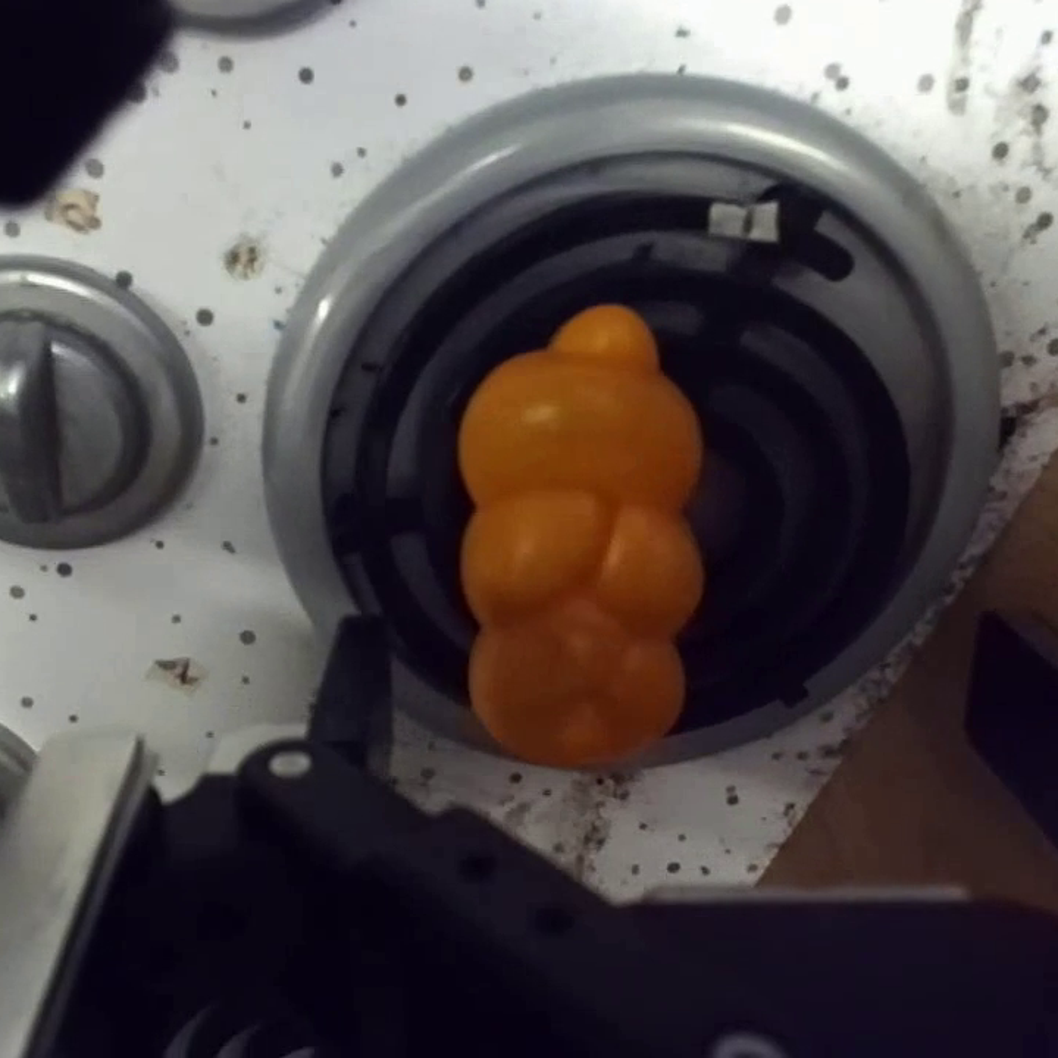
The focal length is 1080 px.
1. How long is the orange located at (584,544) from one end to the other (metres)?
0.075m
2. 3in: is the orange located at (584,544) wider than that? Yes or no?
No
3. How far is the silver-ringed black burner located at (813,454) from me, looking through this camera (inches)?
7.6in
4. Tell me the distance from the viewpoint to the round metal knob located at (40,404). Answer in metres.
0.182m
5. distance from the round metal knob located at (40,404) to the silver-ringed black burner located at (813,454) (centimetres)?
13.4cm
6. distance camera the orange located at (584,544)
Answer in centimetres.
16.7cm
